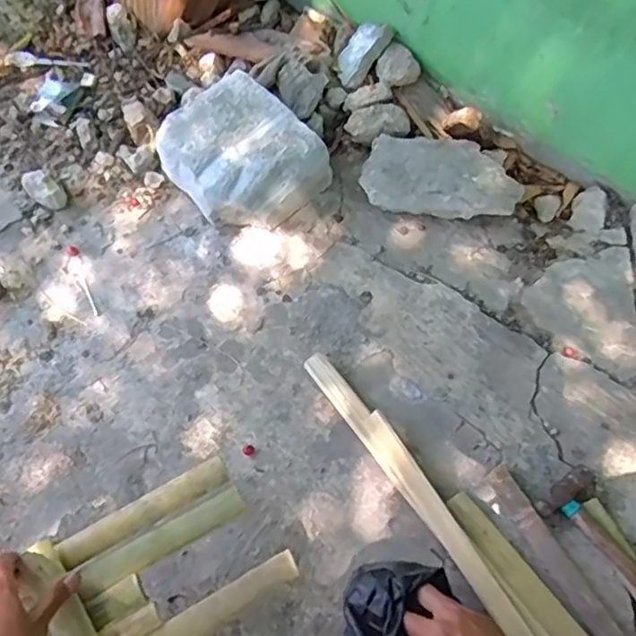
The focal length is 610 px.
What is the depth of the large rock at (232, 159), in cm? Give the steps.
Edges: (190, 101), (295, 213)
Actual span ≈ 24.2 cm
Span in the image = √((295 − 190)² + (213 − 101)²) = 154 px
Depth = focal length × actual span ÷ span in the image = 610 × 24.2 ÷ 154 = 95.9 cm
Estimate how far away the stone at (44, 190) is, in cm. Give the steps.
Edges: (24, 173), (66, 207)
Actual span ≈ 8.7 cm
Span in the image = √((66 − 24)² + (207 − 173)²) = 54 px
Depth = focal length × actual span ÷ span in the image = 610 × 8.7 ÷ 54 = 98.3 cm
